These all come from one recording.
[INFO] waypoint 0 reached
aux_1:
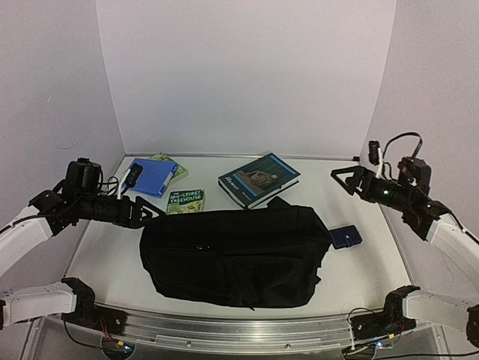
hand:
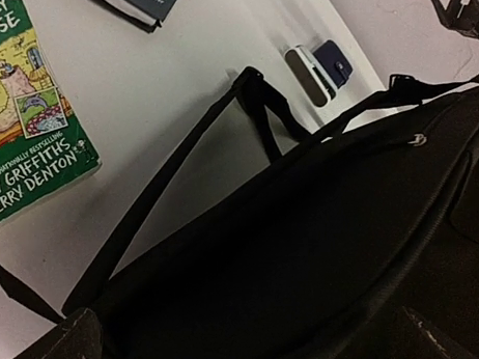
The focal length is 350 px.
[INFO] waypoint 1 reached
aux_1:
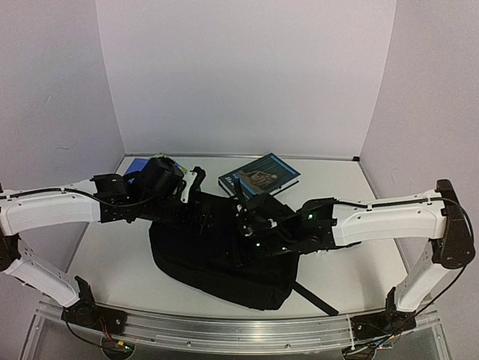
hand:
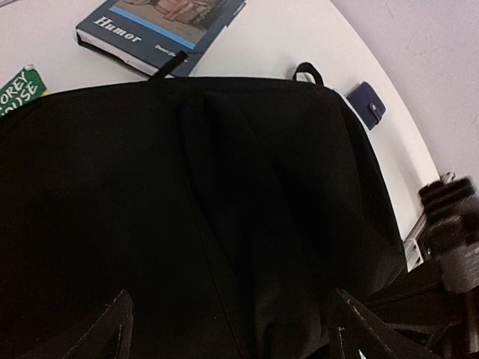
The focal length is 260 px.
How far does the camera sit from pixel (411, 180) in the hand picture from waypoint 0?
About 173 millimetres.
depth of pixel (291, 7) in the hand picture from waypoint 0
About 612 millimetres.
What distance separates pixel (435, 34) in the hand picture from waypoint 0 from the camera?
About 647 millimetres.
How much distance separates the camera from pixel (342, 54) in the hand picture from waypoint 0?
About 626 millimetres.
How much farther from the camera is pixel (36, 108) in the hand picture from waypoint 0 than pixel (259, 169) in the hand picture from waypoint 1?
52 millimetres.
